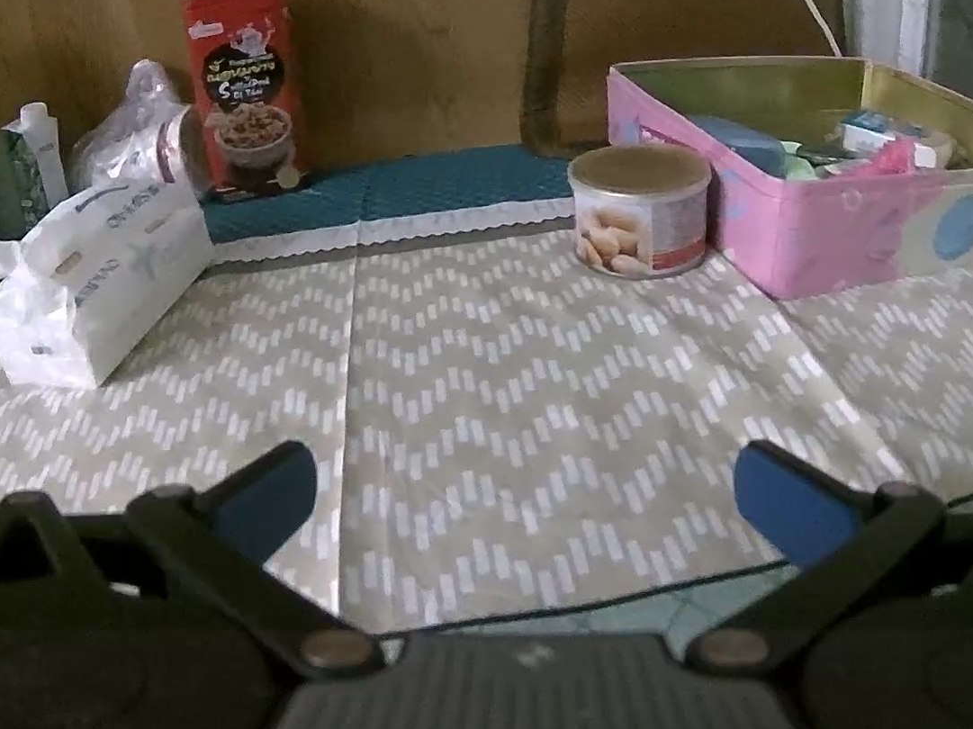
[request] Does the width of the round snack can exceed 4 cm? (Y/N)
[reply] Y
[request] distance from the white tissue pack at pixel (94, 275) to the plastic bag at pixel (149, 137)? [cm]
[reply] 25.9
[request] Which one is farther, camera-wise: the round snack can or the plastic bag at pixel (149, 137)?
[reply] plastic bag
[request] Which is the more faraway one, the red cereal box at pixel (239, 31) or the white tissue pack?
[reply] red cereal box
